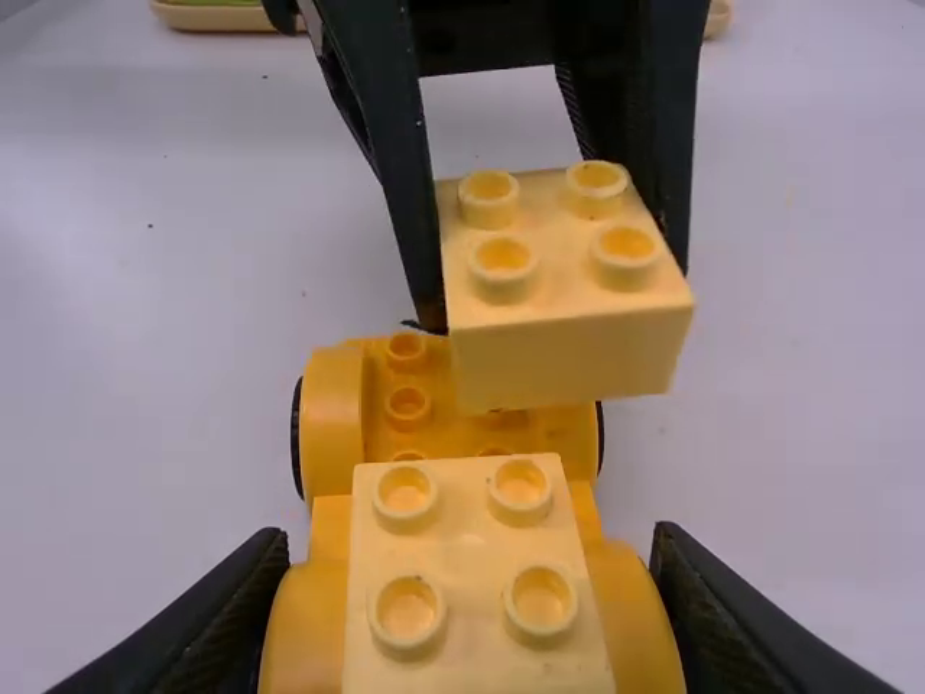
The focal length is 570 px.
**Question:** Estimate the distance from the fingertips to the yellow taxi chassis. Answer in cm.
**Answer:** 3.3 centimetres

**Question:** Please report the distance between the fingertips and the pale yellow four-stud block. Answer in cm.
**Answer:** 2.5 centimetres

